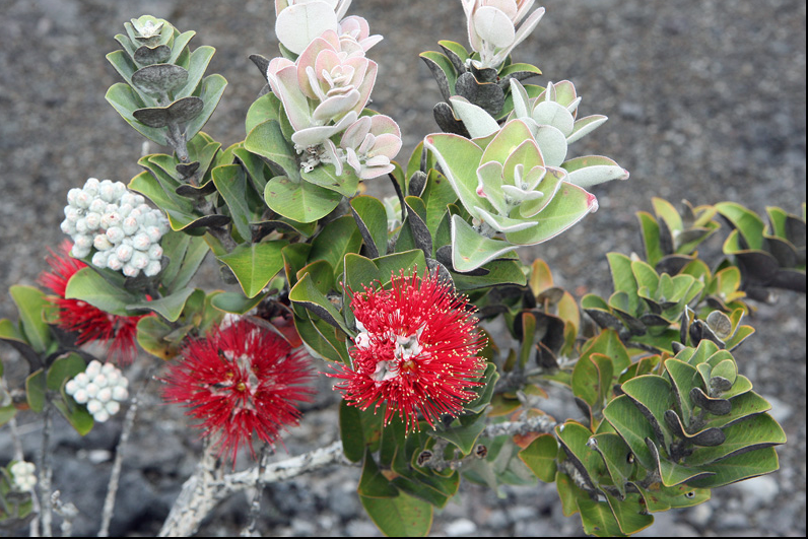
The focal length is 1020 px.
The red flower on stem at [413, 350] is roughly 63 millimetres across.
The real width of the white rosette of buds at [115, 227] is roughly 49 millimetres.
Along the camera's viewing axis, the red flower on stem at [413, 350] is 399 millimetres out.
